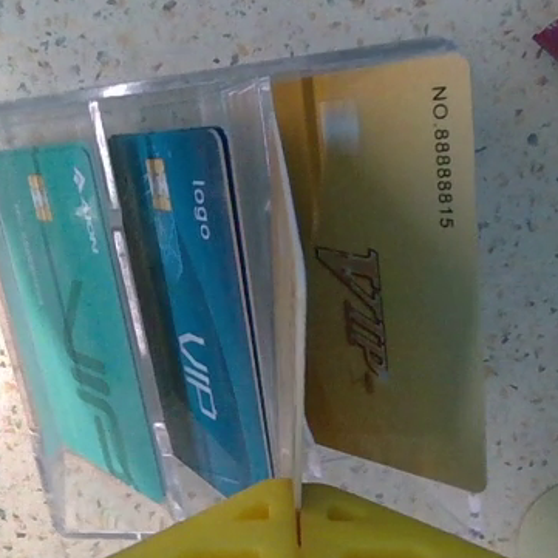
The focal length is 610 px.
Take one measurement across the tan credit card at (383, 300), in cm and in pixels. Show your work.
Physical size: about 8.3 cm
Opposite edges: (371, 68), (393, 466)
Size in pixels = sqrt((393 - 371)^2 + (466 - 68)^2) = 399 px
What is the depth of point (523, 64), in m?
0.162
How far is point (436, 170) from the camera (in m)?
0.106
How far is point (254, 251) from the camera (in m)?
0.111
